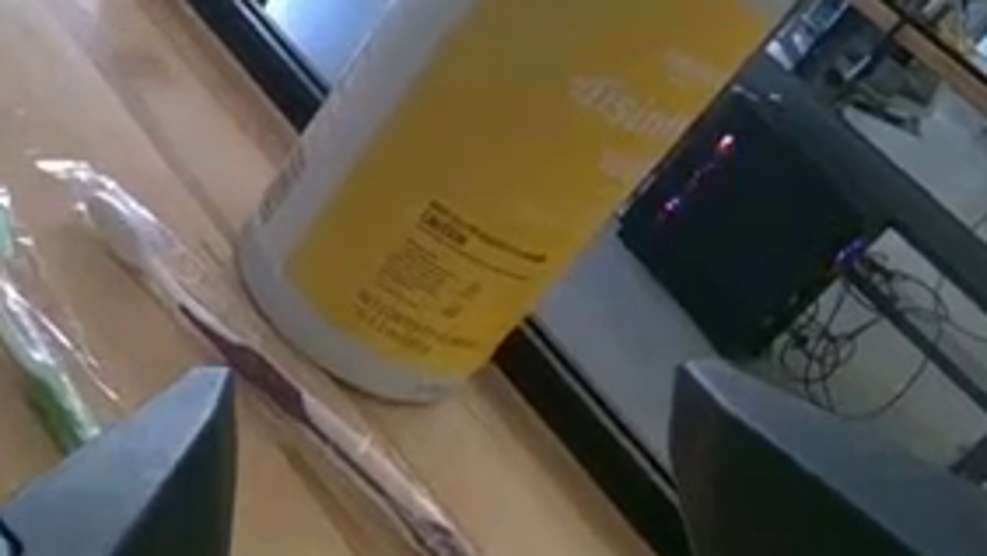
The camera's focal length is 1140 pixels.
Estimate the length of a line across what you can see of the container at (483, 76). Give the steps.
Actual span ≈ 10.2 cm
Opposite edges: (393, 8), (633, 190)
Span in the image = sqrt((633 - 393)^2 + (190 - 8)^2) = 301 px
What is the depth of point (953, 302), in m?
2.992
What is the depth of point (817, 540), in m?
0.078
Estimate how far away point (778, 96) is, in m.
2.830
